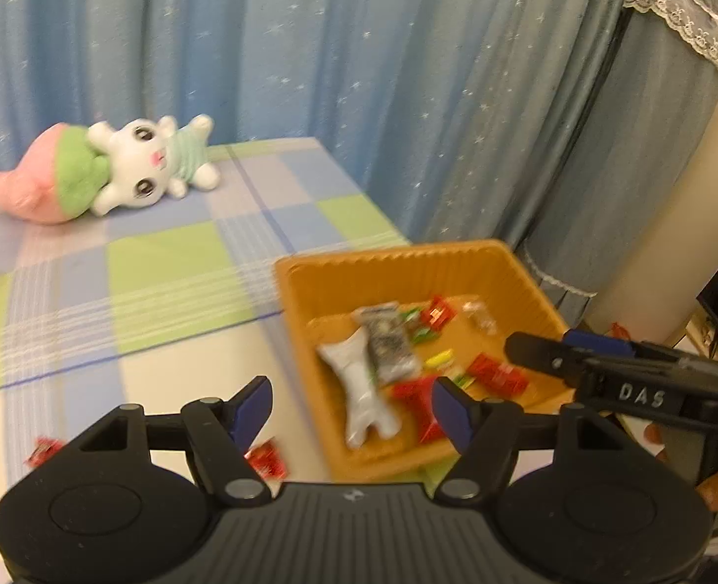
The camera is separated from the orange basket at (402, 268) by 38.2 centimetres.
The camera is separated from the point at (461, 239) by 134.9 centimetres.
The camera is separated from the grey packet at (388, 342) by 34.5 centimetres.
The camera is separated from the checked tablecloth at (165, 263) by 38.6 centimetres.
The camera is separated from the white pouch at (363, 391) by 30.1 centimetres.
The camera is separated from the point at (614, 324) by 129.8 centimetres.
